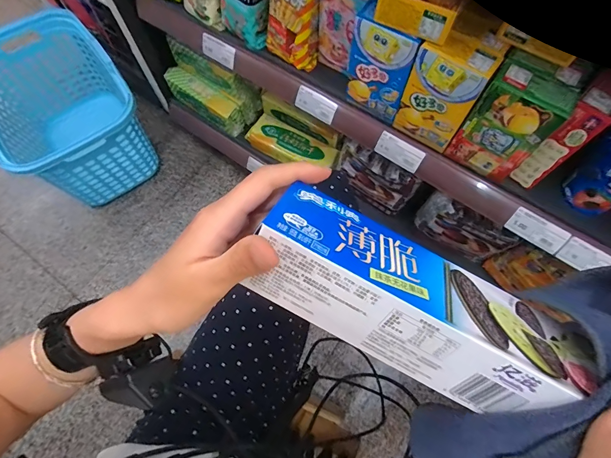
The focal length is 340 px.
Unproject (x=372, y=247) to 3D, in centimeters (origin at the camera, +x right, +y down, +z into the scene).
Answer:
(3.7, 1.0, 18.7)

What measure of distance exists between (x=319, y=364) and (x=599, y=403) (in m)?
0.662

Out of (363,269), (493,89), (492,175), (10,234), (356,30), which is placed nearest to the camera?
(363,269)

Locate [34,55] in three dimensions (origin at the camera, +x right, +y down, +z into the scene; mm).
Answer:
(-714, -459, 893)

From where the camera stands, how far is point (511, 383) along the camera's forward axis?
17.5 cm

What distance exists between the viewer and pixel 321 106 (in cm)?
58.0

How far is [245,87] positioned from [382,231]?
2.326 ft

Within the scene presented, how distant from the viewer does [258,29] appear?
1.891ft

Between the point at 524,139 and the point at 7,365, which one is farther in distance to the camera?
the point at 524,139

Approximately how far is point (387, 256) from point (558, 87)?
0.359 metres

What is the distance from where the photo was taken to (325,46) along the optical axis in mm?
555

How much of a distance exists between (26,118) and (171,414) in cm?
94.3

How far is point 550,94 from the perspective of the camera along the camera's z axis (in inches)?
14.91

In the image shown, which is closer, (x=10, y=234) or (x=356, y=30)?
(x=356, y=30)

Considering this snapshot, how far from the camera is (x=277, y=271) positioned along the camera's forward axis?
0.181 m

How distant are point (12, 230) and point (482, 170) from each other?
1.141 metres

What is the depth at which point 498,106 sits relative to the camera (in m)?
0.403

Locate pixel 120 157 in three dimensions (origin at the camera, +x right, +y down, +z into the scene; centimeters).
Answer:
(-44.6, -17.4, 81.9)

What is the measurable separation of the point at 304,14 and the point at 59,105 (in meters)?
0.857

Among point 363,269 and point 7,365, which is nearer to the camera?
point 363,269

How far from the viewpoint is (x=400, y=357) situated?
188 mm

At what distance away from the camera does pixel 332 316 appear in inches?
7.36

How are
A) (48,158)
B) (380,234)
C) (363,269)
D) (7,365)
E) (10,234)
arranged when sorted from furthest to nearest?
(10,234) → (48,158) → (7,365) → (380,234) → (363,269)
